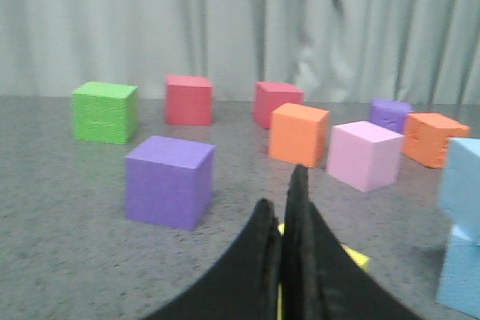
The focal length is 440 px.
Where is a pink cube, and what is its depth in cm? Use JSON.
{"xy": [364, 149], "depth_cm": 49.4}
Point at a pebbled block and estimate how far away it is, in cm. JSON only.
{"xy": [105, 116], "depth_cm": 53.2}
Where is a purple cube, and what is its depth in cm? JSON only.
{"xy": [169, 170], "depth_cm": 36.7}
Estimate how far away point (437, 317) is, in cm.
31.9
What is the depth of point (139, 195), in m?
0.379
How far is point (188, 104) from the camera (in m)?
0.634
